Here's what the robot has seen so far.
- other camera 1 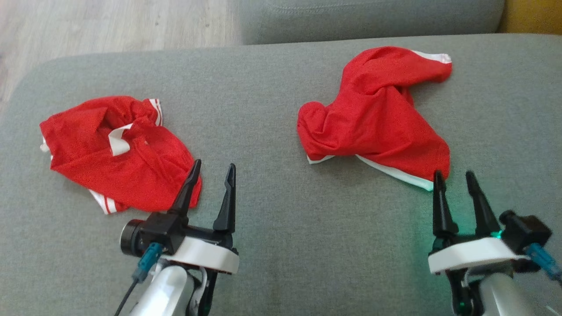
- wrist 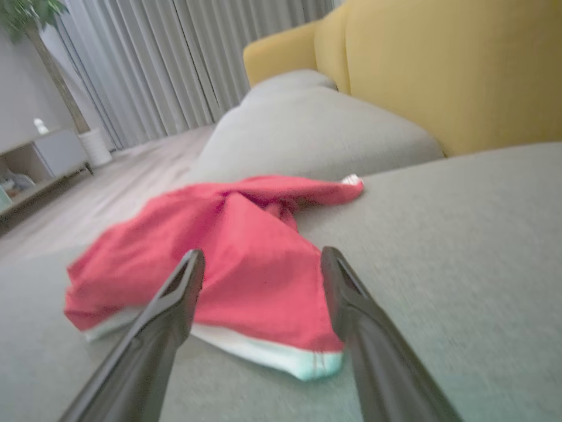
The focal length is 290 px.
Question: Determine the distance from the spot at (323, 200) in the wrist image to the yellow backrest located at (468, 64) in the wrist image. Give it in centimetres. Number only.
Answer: 39

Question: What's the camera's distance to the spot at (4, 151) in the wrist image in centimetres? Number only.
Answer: 200

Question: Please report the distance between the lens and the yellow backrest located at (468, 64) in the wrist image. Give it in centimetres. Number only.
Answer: 50

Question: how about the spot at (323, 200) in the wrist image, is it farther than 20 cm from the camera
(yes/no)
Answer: Yes

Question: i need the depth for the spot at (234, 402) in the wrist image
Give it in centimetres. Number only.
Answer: 15

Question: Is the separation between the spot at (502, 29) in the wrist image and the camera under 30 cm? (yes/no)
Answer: No

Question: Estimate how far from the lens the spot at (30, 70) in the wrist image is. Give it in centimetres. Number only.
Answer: 265

